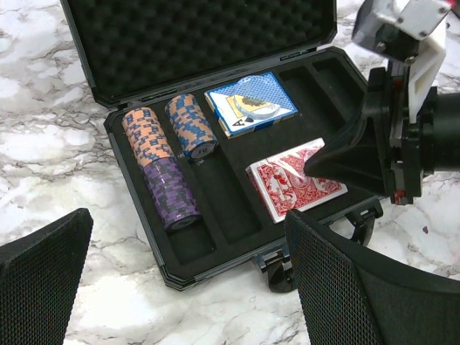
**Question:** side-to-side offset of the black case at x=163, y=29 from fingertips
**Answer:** Roughly 0.039 metres to the left.

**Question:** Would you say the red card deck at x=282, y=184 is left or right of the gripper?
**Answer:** I'd say right.

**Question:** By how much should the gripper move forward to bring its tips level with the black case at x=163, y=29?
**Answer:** 0.304 metres forward.

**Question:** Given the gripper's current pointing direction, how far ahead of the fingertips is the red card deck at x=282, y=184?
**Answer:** About 0.141 metres.

